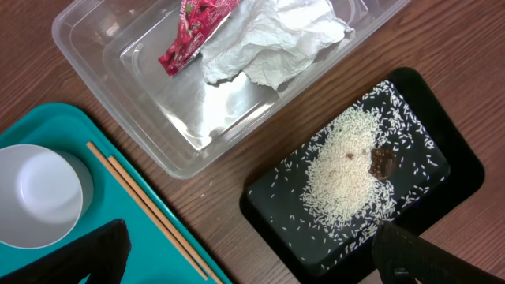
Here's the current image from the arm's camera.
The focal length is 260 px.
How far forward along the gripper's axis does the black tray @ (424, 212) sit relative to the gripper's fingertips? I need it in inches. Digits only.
8.1
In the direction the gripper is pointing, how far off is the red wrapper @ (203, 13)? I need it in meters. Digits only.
0.248
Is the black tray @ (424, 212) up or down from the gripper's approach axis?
down
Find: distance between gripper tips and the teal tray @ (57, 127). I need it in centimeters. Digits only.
34.2
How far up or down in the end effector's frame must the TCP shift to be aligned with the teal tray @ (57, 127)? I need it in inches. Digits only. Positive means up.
-1.9
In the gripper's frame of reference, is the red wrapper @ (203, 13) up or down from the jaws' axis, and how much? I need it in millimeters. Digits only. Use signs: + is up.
83
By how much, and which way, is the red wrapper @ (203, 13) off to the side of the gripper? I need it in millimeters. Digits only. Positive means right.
-54
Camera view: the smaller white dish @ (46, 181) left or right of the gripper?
left
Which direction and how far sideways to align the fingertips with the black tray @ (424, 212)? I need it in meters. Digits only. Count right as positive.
0.238
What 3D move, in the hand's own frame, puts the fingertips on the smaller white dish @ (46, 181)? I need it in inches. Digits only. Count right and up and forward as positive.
-10.3, -4.4, 7.9
